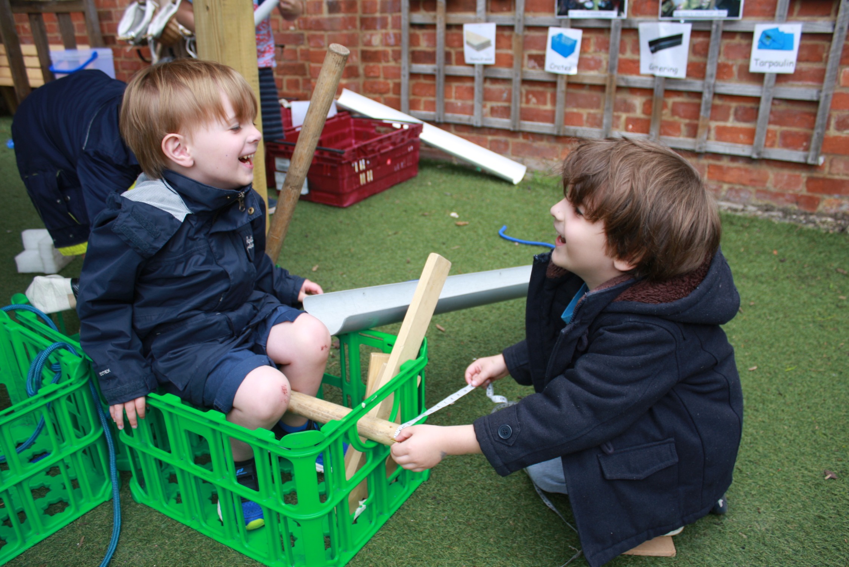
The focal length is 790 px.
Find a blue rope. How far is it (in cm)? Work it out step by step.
Pixel: (522, 241)
Opposite edges: (498, 233), (552, 247)
Size in pixels = √((552 − 498)² + (247 − 233)²) = 56 px
Actual size ≈ 18.1 cm
Depth = focal length × actual size ÷ size in pixels = 790 × 18.1 ÷ 56 = 255.3 cm
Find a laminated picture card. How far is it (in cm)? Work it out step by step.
Pixel: (664, 48)
Opposite edges: (662, 22), (665, 75)
Size in pixels = √((665 − 662)² + (75 − 22)²) = 53 px
Actual size ≈ 18.4 cm
Depth = focal length × actual size ÷ size in pixels = 790 × 18.4 ÷ 53 = 274.3 cm
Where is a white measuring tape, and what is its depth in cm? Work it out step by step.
Pixel: (451, 402)
Opposite edges: (392, 436), (492, 389)
Size in pixels = √((492 − 392)² + (436 − 389)²) = 110 px
Actual size ≈ 21.4 cm
Depth = focal length × actual size ÷ size in pixels = 790 × 21.4 ÷ 110 = 153.7 cm
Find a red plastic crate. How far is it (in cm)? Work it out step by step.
Pixel: (358, 160)
Opposite edges: (267, 171), (417, 149)
Size in pixels = √((417 − 267)² + (171 − 149)²) = 152 px
Actual size ≈ 54.2 cm
Depth = focal length × actual size ÷ size in pixels = 790 × 54.2 ÷ 152 = 281.7 cm
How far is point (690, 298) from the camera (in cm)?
135.2
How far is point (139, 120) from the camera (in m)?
1.493
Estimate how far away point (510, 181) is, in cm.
303.9
